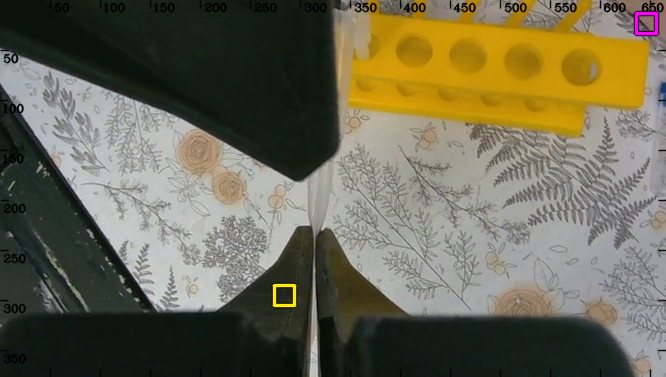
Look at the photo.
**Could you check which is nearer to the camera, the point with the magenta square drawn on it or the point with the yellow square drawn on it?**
Comparing the point with the magenta square drawn on it with the point with the yellow square drawn on it, the nearer to the camera is the point with the yellow square drawn on it.

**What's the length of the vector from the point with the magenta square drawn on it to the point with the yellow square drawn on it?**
The actual distance between the point with the magenta square drawn on it and the point with the yellow square drawn on it is close to 37.5 centimeters.

